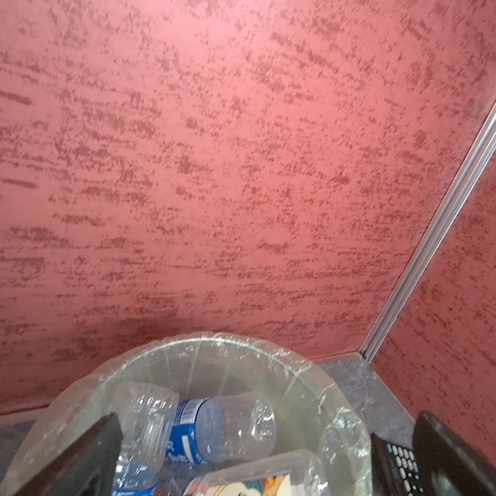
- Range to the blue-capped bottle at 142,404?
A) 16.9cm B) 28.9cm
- B) 28.9cm
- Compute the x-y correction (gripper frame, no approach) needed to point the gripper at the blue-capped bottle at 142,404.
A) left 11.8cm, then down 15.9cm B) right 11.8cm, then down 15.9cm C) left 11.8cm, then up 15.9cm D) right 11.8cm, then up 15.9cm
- A) left 11.8cm, then down 15.9cm
